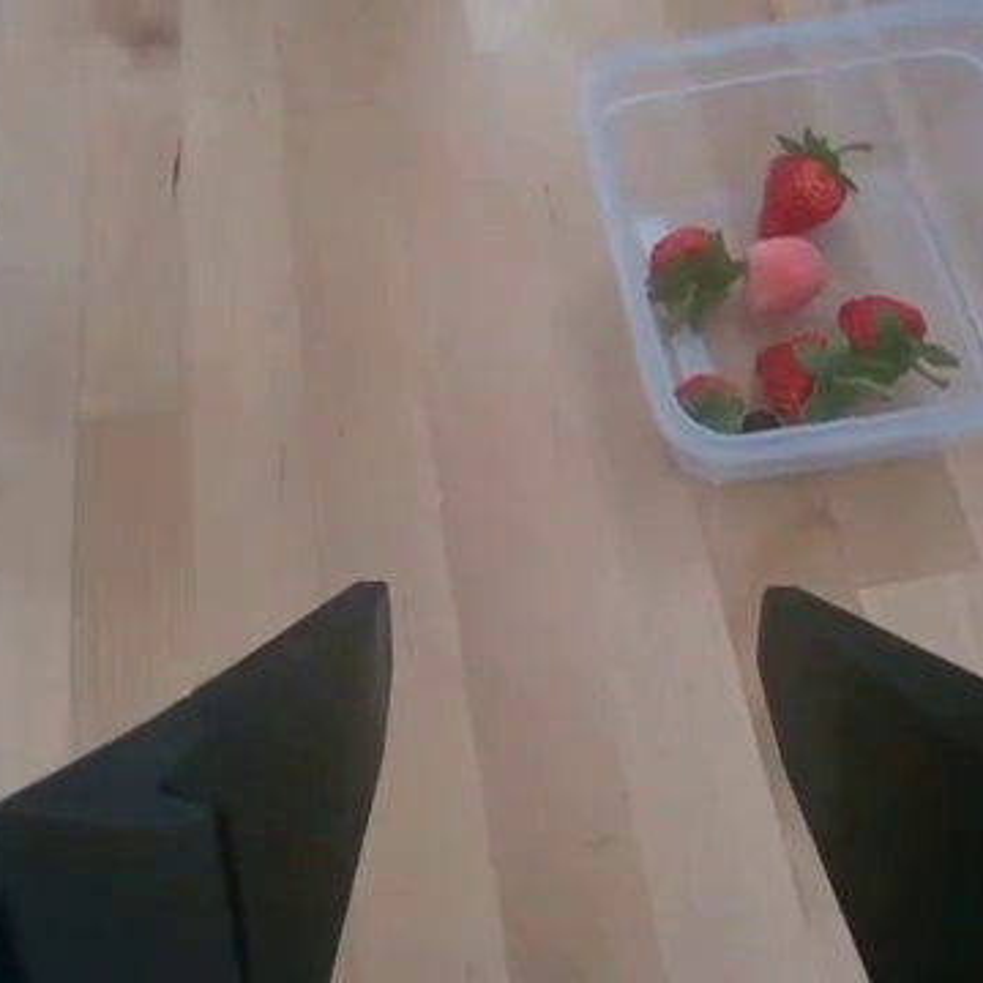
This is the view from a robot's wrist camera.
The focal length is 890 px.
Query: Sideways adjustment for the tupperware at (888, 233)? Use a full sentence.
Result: The left-right offset of the tupperware at (888, 233) with respect to the end effector is 5.9 in right.
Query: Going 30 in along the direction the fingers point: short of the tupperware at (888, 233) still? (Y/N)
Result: N
